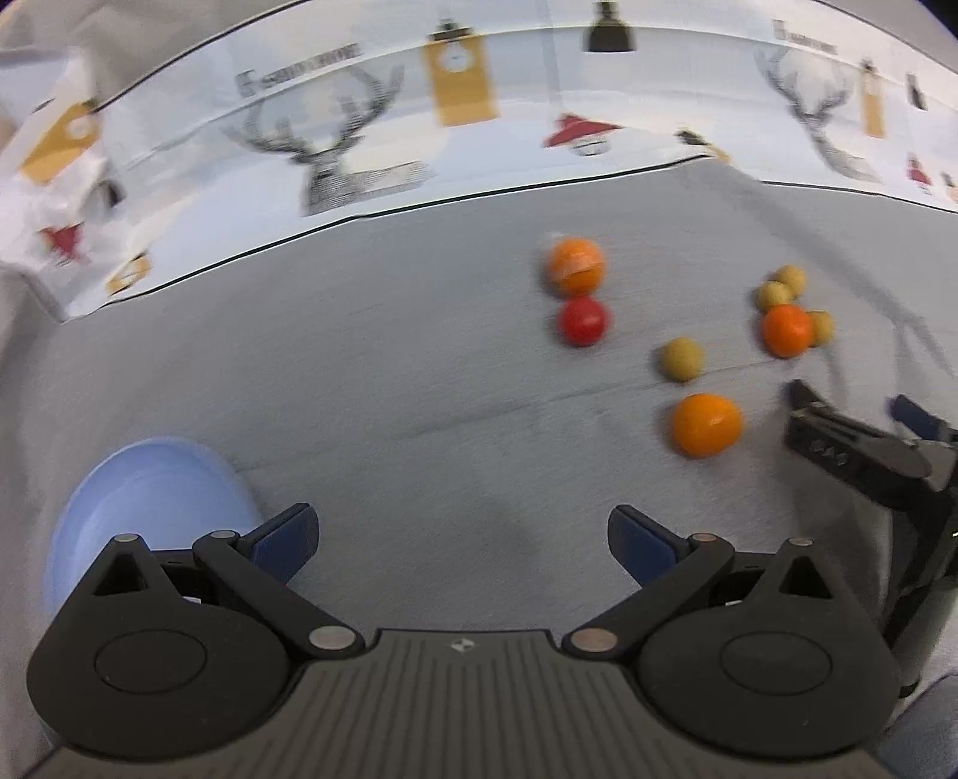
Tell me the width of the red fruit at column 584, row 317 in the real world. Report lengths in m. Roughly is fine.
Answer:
My estimate is 0.03 m.
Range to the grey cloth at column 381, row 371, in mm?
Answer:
Close to 272 mm.
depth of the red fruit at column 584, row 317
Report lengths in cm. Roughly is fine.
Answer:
Depth: 25 cm.
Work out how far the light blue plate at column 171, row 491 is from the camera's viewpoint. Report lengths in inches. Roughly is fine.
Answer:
9 in or so.
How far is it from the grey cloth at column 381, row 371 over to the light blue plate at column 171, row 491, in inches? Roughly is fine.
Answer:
6 in
